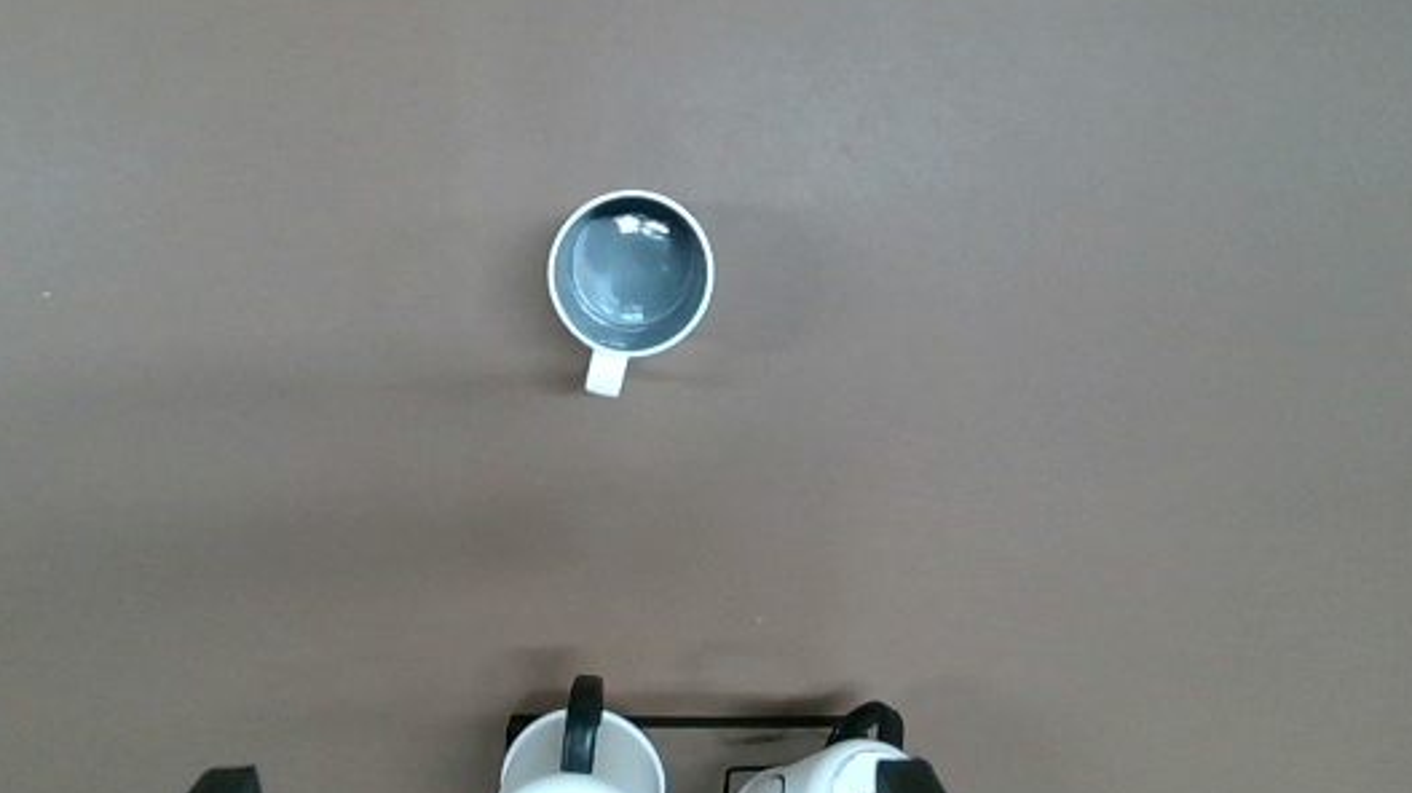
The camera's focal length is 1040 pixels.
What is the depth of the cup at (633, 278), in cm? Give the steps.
Physical size: about 9.0 cm
Endpoints: (602, 196), (660, 349)
Apparent size = sqrt((660 - 602)^2 + (349 - 196)^2) = 164 px
Distance = focal length * physical size / apparent size = 1040 * 9.0 / 164 = 57.1 cm
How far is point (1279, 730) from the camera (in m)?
0.642
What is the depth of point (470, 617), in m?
0.641
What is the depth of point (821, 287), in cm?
60.3
